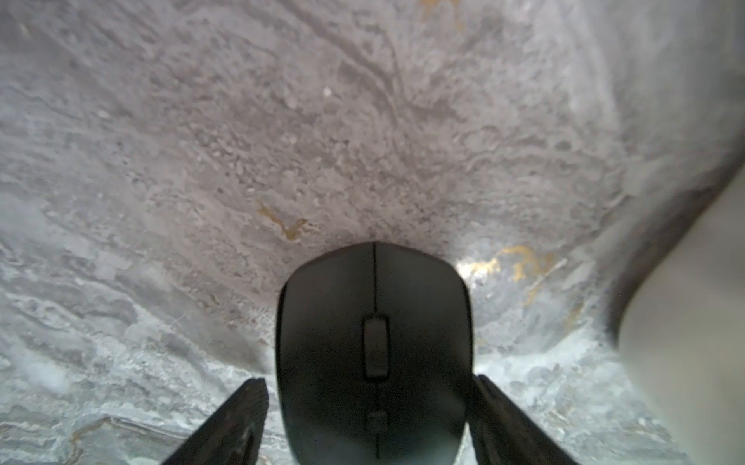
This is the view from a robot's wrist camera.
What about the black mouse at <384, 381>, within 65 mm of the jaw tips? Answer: Yep.
